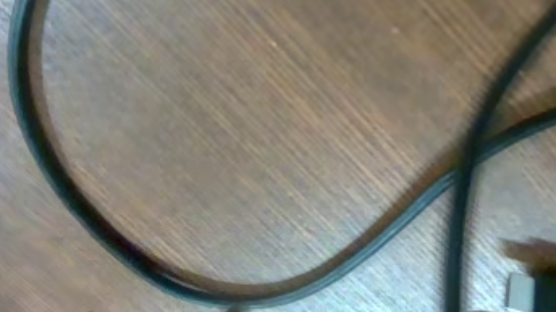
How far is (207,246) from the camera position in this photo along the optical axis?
219mm

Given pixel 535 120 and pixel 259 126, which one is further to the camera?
pixel 259 126

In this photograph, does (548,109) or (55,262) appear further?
(55,262)

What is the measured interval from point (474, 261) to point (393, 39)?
0.086 meters

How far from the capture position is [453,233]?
0.184 m

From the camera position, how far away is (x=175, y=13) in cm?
18.7

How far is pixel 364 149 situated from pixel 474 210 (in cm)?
4.5

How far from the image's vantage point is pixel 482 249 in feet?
0.600

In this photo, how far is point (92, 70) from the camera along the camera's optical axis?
205 mm

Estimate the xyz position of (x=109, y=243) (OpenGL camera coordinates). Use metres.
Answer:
(-0.068, -0.036, -0.232)

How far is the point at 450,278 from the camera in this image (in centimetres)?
19.0

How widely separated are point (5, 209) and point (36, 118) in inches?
1.92

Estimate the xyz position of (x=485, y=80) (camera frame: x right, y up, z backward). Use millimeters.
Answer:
(67, 25, -161)

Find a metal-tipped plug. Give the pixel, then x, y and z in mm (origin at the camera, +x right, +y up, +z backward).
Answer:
(548, 301), at (95, -52, -173)

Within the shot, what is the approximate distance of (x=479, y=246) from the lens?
0.183 meters

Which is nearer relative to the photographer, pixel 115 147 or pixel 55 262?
pixel 115 147

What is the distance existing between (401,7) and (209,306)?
5.75 inches

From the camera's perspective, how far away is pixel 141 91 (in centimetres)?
20.2
